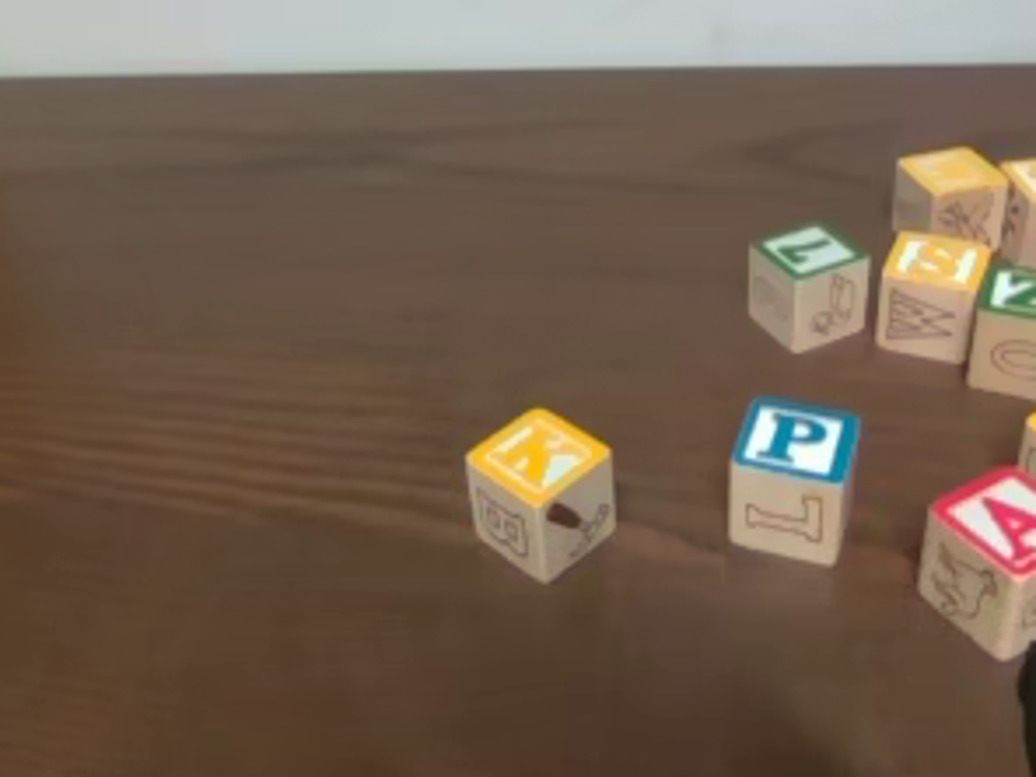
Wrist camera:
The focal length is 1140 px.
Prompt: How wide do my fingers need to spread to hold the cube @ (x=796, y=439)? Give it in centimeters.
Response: 2.9 cm.

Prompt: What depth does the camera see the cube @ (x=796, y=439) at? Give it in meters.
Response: 0.309 m.

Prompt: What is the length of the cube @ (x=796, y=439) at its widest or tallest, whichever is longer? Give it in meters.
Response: 0.041 m.

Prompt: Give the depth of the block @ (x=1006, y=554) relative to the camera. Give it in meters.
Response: 0.267 m.

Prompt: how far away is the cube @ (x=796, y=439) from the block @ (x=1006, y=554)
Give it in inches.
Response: 2.4 in.

